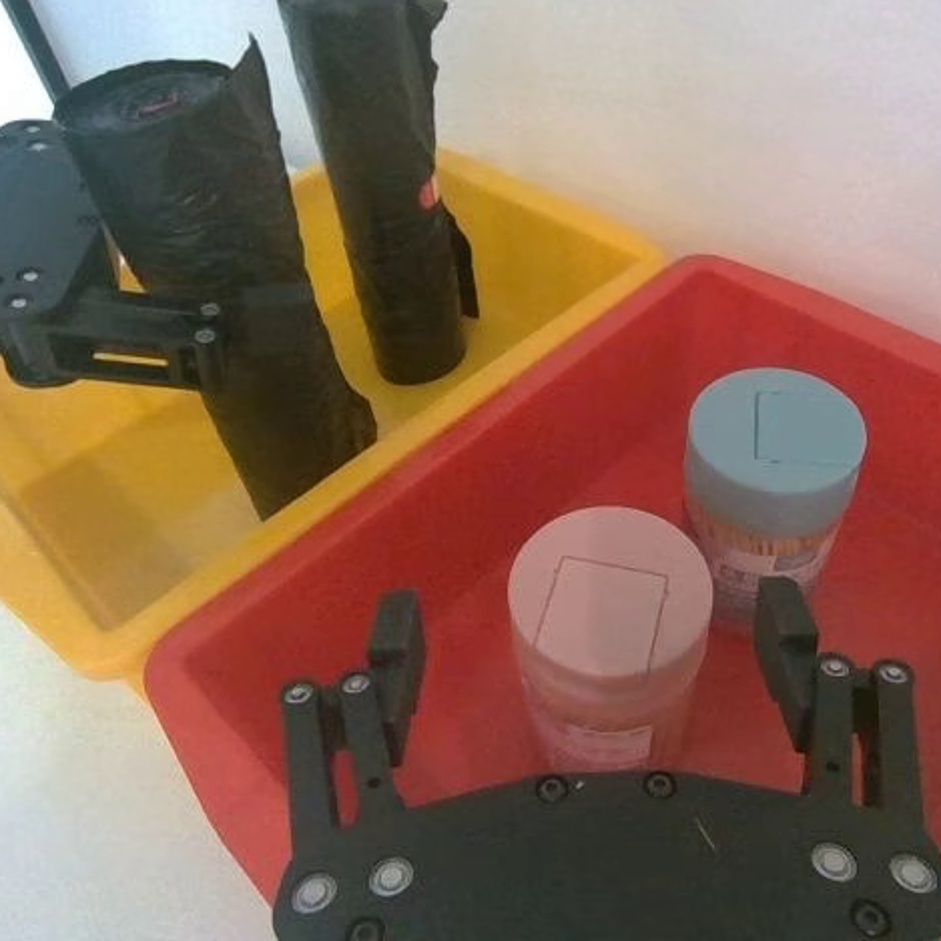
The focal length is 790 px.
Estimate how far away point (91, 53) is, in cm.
65.4
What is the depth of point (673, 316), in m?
0.300
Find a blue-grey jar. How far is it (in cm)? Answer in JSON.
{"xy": [771, 470], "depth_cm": 21.2}
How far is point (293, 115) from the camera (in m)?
0.492
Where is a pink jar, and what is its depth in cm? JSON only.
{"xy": [602, 622], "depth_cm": 18.2}
